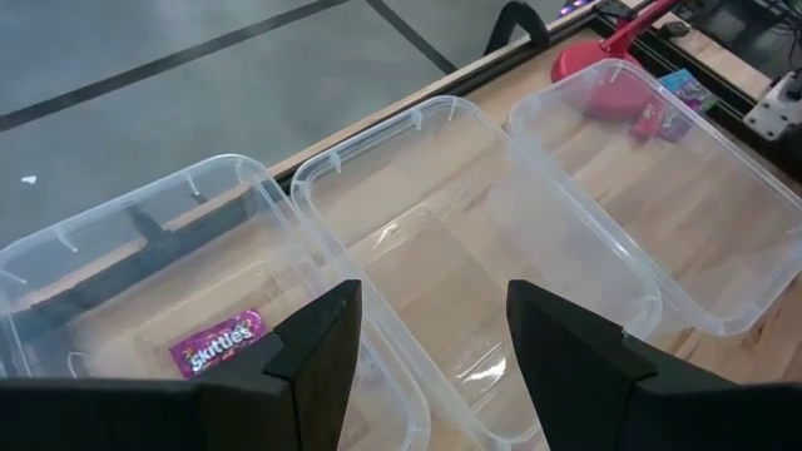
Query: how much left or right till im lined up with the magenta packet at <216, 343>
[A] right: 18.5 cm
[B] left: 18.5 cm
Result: B
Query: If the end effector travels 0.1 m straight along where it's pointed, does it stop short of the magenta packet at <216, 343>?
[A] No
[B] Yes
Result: B
